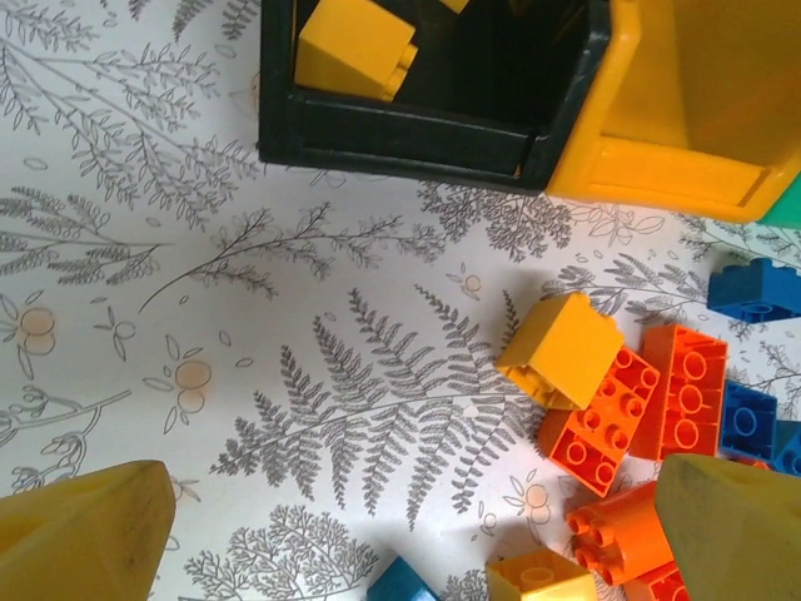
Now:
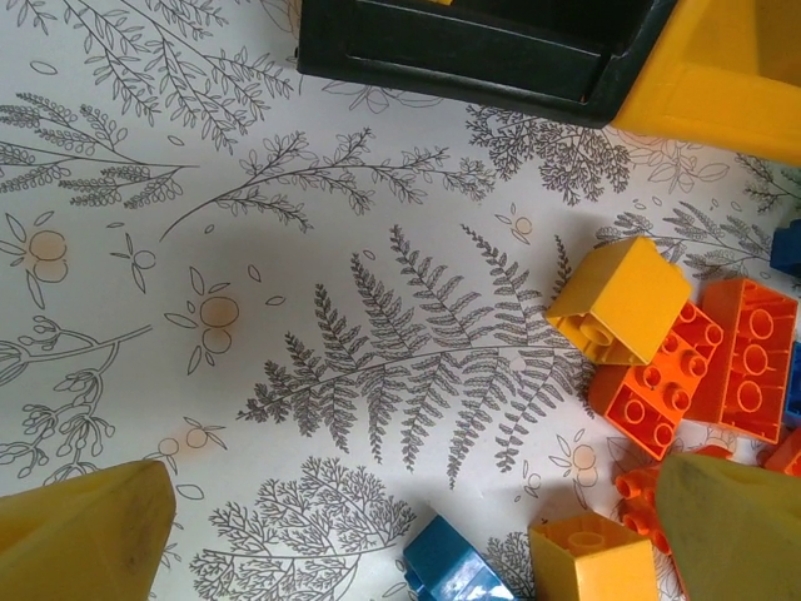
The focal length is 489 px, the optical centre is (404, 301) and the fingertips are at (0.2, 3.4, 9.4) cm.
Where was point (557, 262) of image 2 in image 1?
[505, 315]
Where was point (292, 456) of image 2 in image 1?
[261, 505]
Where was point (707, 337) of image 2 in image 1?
[643, 380]
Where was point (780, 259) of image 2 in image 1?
[716, 302]
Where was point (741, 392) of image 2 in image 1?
[678, 430]
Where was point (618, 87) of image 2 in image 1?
[546, 162]
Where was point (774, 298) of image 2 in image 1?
[705, 341]
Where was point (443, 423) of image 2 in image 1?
[402, 469]
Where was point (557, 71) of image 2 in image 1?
[490, 151]
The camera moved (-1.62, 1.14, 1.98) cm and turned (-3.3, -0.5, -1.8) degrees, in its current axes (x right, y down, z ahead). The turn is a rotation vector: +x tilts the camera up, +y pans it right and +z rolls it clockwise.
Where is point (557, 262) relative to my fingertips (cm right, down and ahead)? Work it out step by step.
Same point in image 1: (505, 315)
Lens distortion: small
With the camera's turn undone = (505, 315) rotated by (3.3, 0.5, 1.8) degrees = (509, 290)
Shift in x = 509 - 557 = -48 px
Pixels from centre = 509 - 404 = 105 px
Depth = (focal length * move right - pixels from centre * move ahead) / shift = (489 * (-1.62) - 105 * 1.98) / (-48) = (-792.18 - 207.9) / (-48) = -1000.08 / (-48) = 20.8 cm
Right of the camera = (x - centre x) * depth / focal length = (557 - 404) * 20.8 / 489 = 6.5 cm
Down from the camera = (y - centre y) * depth / focal length = (262 - 301) * 20.8 / 489 = -1.7 cm
From the fingertips = (right, down, depth) - fingertips = (6.5, -1.7, 20.8) - (0.2, 3.4, 9.4) = (6.3, -5.1, 11.4) cm
Would closing now pinch that exact spot? no
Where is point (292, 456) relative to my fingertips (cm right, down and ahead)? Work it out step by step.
Same point in image 1: (261, 505)
Lens distortion: small
With the camera's turn undone = (261, 505) rotated by (3.3, 0.5, 1.8) degrees = (263, 468)
Shift in x = 263 - 292 = -29 px
Pixels from centre = 263 - 404 = -141 px
Depth = (focal length * move right - pixels from centre * move ahead) / shift = (489 * (-1.62) - (-141) * 1.98) / (-29) = (-792.18 - (-279.18)) / (-29) = -513 / (-29) = 17.7 cm
Right of the camera = (x - centre x) * depth / focal length = (292 - 404) * 17.7 / 489 = -4.1 cm
Down from the camera = (y - centre y) * depth / focal length = (456 - 301) * 17.7 / 489 = 5.6 cm
From the fingertips = (right, down, depth) - fingertips = (-4.1, 5.6, 17.7) - (0.2, 3.4, 9.4) = (-4.3, 2.2, 8.3) cm
Would closing now pinch that exact spot? no
